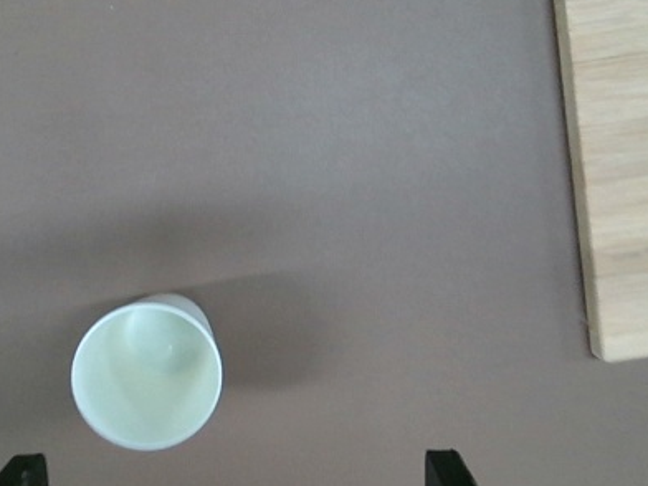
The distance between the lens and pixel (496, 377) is 42 centimetres.
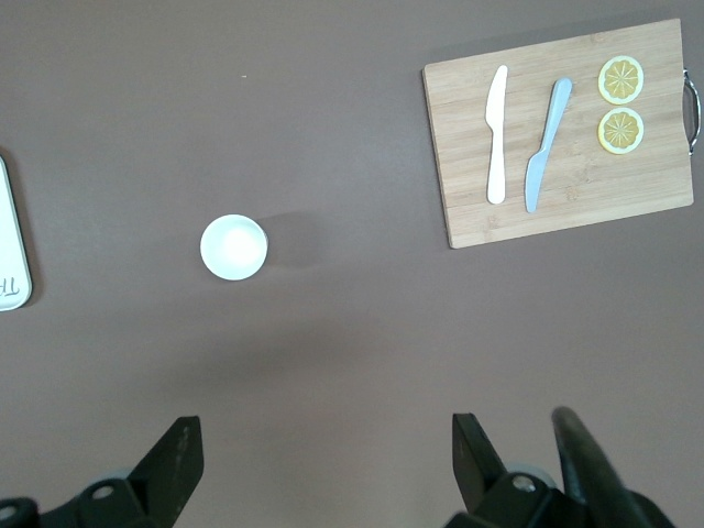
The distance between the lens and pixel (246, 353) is 59 centimetres.
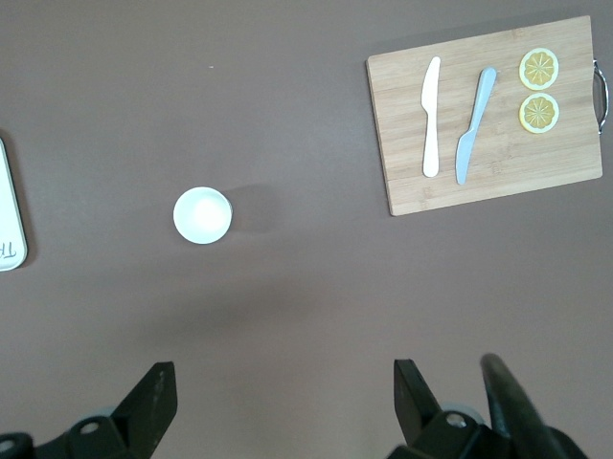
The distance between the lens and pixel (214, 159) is 56 centimetres.
